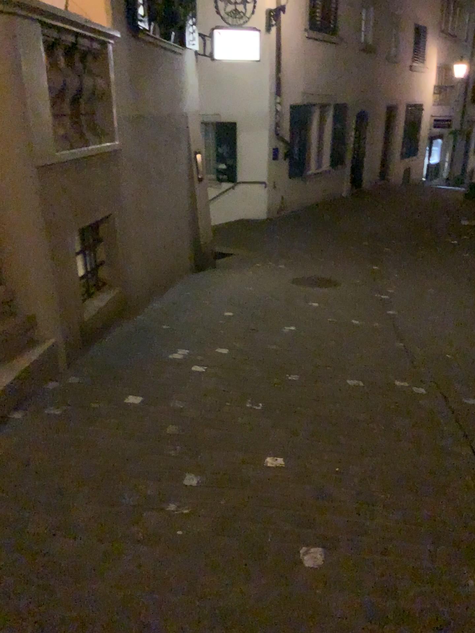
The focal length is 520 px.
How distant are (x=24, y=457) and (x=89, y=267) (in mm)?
2242

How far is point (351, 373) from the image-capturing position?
12.7 ft

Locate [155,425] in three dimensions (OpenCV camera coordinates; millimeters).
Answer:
(-453, 651, 2939)

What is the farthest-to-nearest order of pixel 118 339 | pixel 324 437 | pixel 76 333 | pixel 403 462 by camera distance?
1. pixel 118 339
2. pixel 76 333
3. pixel 324 437
4. pixel 403 462

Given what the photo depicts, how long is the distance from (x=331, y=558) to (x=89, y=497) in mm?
1048

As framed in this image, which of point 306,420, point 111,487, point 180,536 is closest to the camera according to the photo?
point 180,536

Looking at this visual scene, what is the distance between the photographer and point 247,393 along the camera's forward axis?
3428mm

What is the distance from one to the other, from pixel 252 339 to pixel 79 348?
56.6 inches

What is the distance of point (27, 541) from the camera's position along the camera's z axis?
1980 mm

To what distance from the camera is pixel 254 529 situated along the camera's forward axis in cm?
211

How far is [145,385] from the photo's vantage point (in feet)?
11.3

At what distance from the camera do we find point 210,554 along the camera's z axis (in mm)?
1966

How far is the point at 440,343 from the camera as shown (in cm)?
459

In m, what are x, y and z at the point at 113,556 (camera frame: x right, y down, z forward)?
(-0.45, 0.91, 1.93)

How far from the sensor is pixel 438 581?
1.90 metres

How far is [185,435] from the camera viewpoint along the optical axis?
2.85 meters

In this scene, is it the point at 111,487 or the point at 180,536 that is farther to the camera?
the point at 111,487

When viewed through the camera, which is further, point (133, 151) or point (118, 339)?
point (133, 151)

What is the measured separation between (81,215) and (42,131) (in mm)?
830

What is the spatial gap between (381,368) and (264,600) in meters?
2.50

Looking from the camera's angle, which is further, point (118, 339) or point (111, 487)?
point (118, 339)

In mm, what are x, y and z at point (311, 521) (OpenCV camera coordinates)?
(313, 883, 2176)

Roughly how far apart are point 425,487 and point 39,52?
3.25 metres
